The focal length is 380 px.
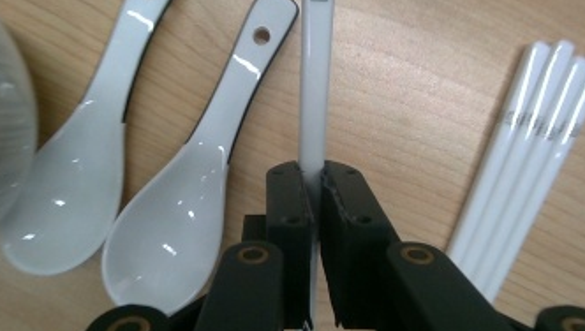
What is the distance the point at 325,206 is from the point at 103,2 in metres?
0.127

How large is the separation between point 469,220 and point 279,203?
10.8 cm

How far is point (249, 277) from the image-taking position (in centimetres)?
6.5

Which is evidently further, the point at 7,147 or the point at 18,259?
the point at 18,259

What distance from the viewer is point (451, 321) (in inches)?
2.14

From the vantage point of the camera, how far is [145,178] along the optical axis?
16.1 centimetres

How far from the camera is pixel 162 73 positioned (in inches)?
6.14

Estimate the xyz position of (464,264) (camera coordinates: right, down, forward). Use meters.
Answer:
(0.072, 0.042, 0.163)

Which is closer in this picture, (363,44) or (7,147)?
(7,147)

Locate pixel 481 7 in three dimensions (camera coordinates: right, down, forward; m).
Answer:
(0.075, -0.063, 0.156)

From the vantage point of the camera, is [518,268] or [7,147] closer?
[7,147]

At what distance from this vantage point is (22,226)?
14.5 cm

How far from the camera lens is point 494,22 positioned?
157 millimetres

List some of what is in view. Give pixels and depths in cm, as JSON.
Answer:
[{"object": "single white chopstick", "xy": [314, 74], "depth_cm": 9.0}]

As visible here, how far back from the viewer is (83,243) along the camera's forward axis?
148mm

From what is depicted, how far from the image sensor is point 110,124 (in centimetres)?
14.6

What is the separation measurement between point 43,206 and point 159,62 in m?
0.074

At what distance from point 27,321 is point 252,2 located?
17.2cm
